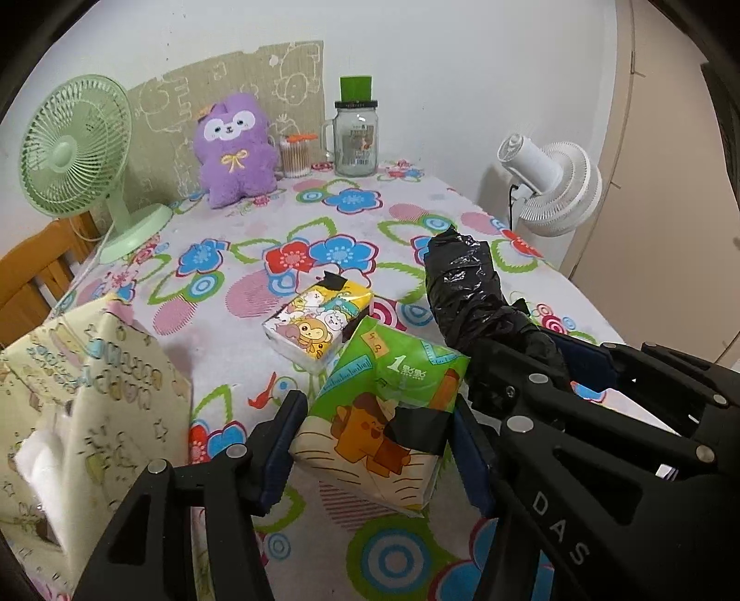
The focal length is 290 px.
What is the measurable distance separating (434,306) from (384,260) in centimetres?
14.1

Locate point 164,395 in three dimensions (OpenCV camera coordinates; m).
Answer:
(-0.124, 0.043, 0.132)

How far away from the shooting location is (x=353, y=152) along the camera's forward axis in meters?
0.41

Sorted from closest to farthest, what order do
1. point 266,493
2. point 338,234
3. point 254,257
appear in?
1. point 266,493
2. point 254,257
3. point 338,234

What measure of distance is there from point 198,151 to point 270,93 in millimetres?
180

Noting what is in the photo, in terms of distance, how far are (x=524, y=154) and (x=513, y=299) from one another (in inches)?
19.13

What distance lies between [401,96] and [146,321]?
0.62 m

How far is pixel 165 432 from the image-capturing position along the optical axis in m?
0.12

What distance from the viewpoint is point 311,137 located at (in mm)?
391

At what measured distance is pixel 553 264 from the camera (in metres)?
1.11

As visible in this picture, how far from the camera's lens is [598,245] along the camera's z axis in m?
0.87

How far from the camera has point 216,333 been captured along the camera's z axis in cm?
21.2

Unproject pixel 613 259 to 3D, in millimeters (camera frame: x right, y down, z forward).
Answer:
(966, -258, 814)

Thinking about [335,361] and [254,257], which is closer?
[335,361]

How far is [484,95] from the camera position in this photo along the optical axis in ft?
1.65

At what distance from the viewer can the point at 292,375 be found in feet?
0.62

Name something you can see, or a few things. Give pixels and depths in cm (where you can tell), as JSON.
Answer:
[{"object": "cream printed fabric box", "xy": [92, 392]}, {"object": "flowered tablecloth", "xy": [240, 351], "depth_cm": 20.1}, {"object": "white fan", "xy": [550, 185], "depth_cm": 53.8}, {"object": "glass jar", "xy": [354, 138]}, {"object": "green tissue pack", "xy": [393, 383], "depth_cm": 10.9}, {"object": "purple plush toy", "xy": [233, 148], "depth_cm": 34.6}]

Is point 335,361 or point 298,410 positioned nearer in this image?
point 298,410
